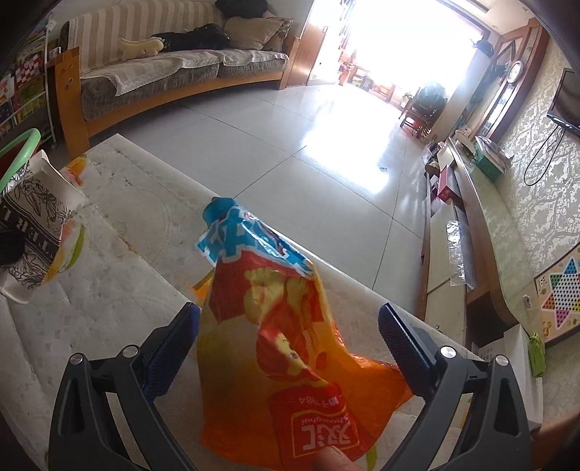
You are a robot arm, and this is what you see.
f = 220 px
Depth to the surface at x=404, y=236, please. 38.0 inches
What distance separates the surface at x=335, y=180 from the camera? 41.5 inches
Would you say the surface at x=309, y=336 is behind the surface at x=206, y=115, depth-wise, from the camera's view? No
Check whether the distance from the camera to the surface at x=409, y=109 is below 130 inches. Yes
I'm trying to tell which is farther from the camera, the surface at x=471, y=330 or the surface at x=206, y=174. The surface at x=206, y=174
